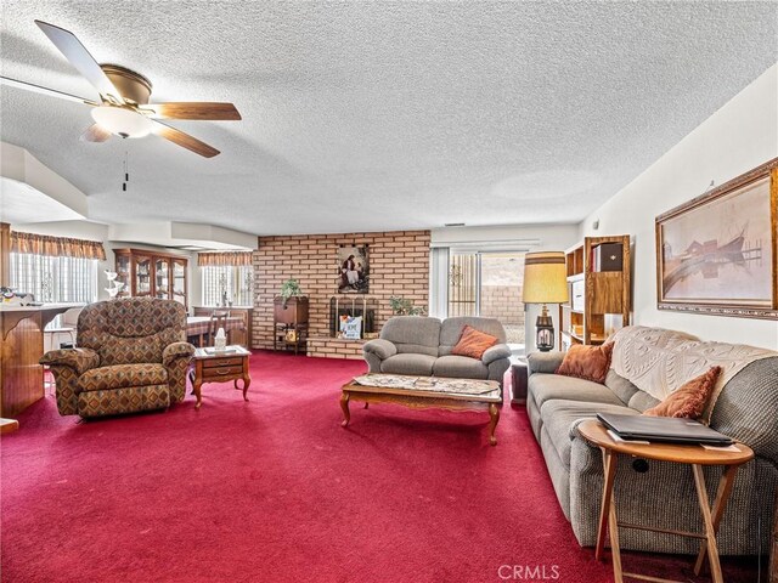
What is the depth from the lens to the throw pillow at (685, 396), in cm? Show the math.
Edge pixels: (648, 415), (719, 365)
Physical span parallel to the image plane ≈ 38.6 cm
Span in the image = √((719 - 648)² + (415 - 365)²) = 87 px
Focal length ≈ 380 px
Depth = focal length × physical span / span in the image = 380 × 38.6 / 87 = 168.6 cm
